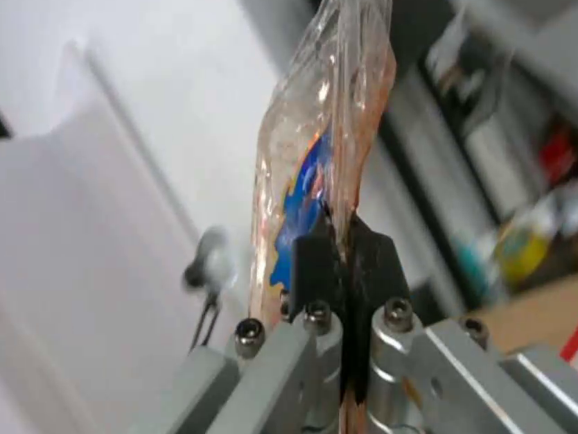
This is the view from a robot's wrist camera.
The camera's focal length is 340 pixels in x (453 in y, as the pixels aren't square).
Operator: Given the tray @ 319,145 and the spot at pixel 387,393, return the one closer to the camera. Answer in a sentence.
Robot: That would be the spot at pixel 387,393.
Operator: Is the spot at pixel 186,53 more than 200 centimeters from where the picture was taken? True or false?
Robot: false
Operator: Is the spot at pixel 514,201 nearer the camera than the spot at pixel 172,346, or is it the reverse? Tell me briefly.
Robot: Looks like the spot at pixel 172,346.
